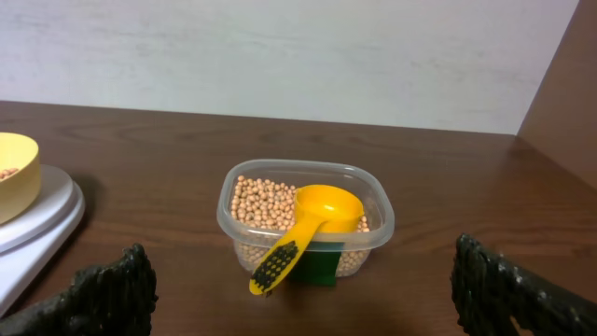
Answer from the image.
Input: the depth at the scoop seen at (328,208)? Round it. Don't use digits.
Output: Thirty centimetres
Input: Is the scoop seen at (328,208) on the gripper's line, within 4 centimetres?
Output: No
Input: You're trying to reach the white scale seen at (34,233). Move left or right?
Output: Left
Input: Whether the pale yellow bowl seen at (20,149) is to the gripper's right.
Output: No
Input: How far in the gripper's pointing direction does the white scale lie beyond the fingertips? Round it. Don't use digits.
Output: Fifteen centimetres
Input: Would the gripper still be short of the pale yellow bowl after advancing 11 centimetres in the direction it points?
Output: Yes
